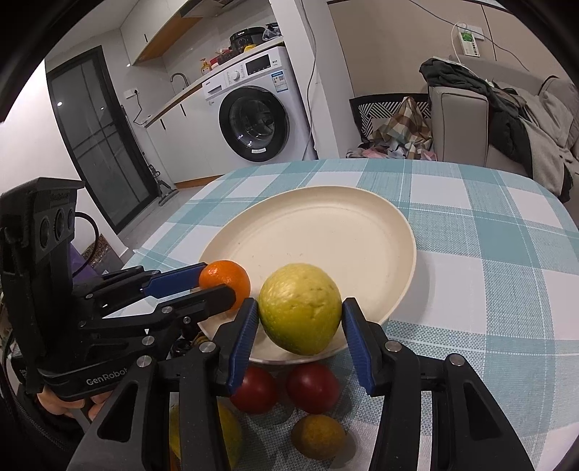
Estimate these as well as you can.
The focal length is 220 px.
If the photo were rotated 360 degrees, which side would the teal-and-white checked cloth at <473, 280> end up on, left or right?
right
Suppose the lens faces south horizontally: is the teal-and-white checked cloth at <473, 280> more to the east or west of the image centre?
west
